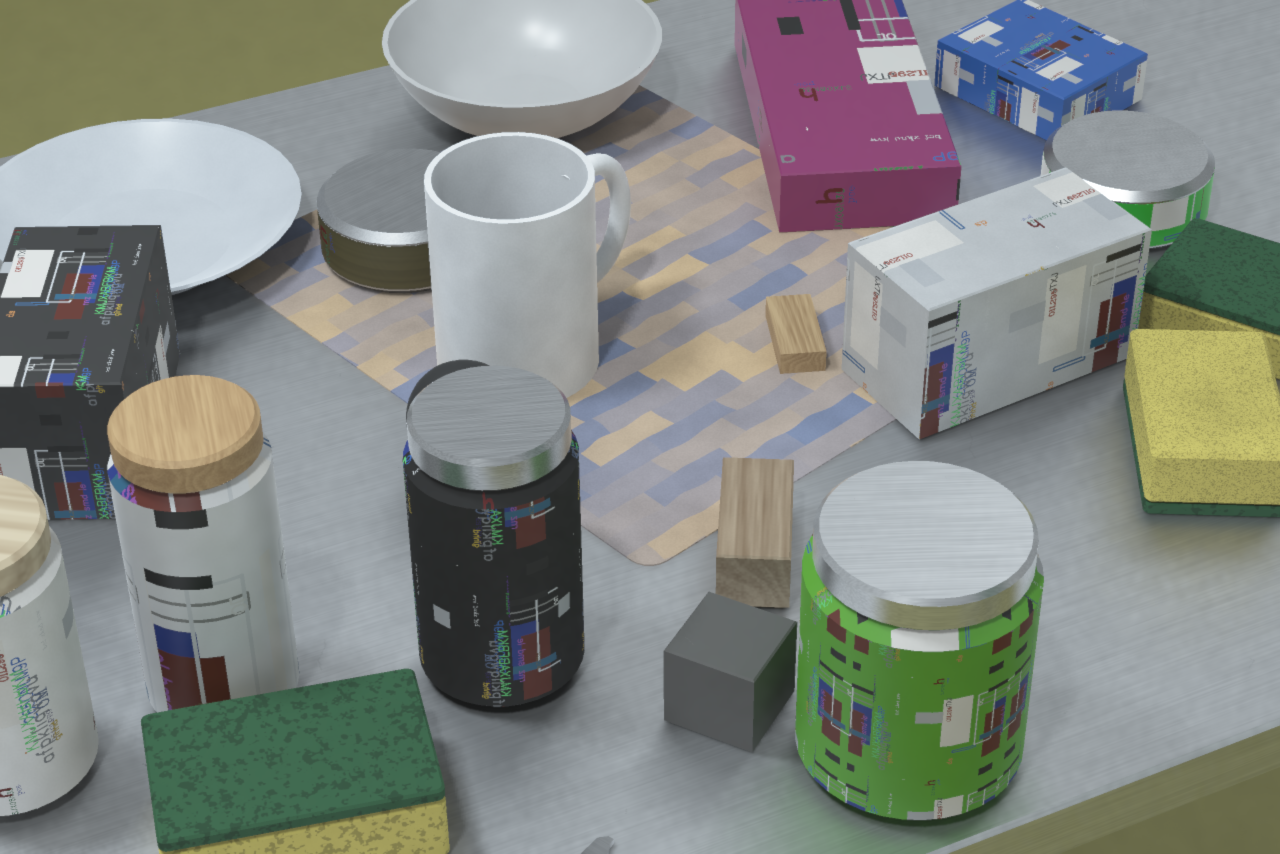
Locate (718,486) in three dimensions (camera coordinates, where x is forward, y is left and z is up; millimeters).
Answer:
(1094, -34, -26)

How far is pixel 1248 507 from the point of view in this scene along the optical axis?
1.07m

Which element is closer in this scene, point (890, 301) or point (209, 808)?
point (209, 808)

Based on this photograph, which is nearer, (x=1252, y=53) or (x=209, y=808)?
(x=209, y=808)

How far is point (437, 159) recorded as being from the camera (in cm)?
111.9

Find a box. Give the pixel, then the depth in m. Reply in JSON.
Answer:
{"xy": [78, 353], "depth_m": 1.052}

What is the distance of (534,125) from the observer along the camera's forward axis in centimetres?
128.0

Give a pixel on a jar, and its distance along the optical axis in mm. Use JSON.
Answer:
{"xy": [495, 535], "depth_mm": 925}

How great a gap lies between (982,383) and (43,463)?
0.41 m

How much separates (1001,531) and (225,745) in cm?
29.5

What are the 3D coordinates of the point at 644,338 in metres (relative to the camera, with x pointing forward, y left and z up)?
(1.182, -0.002, 0.042)

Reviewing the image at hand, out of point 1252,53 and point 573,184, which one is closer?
point 573,184

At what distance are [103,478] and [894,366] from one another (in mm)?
350

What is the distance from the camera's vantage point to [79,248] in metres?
1.11

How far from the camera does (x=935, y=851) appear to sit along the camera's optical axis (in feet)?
3.04

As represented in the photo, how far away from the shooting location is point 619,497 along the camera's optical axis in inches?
42.85

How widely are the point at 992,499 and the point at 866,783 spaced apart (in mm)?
115

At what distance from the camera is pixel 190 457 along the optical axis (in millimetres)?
893

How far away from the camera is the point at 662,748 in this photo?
3.177 feet
